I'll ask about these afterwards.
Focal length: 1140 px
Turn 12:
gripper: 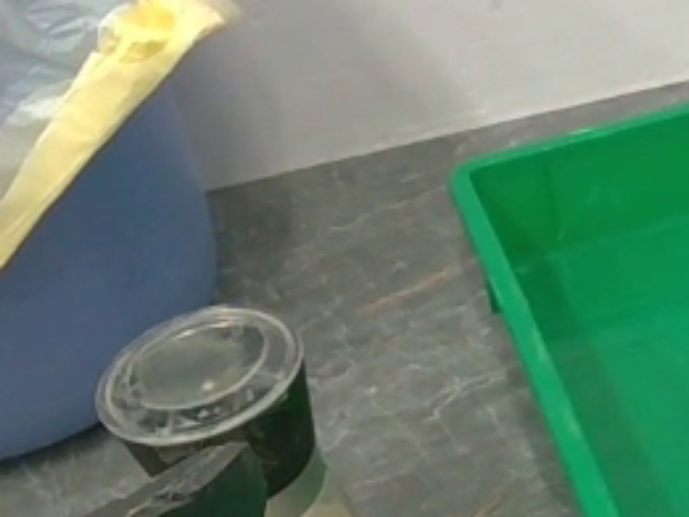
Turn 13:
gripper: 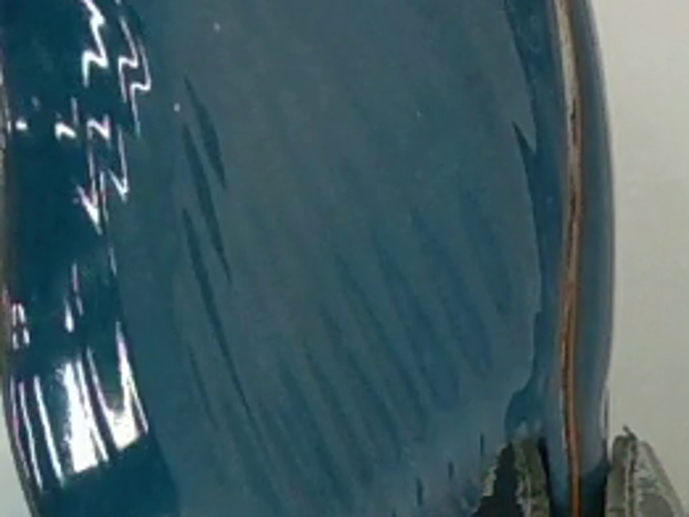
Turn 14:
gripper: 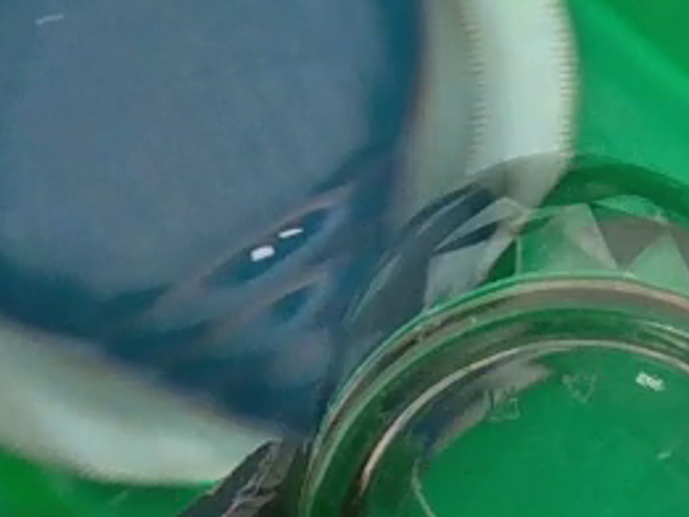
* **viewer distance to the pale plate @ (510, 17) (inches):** 13
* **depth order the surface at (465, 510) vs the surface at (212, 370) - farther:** surface at (212, 370)
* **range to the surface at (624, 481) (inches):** 5
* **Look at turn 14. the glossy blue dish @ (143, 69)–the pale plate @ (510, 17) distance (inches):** 4
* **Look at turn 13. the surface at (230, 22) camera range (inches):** 8
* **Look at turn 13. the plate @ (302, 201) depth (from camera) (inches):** 7
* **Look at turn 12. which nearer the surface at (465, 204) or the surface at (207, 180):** surface at (465, 204)
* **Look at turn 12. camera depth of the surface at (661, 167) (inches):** 23
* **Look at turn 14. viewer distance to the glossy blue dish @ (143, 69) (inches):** 14
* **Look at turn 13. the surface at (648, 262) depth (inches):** 20
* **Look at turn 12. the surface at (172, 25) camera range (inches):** 18
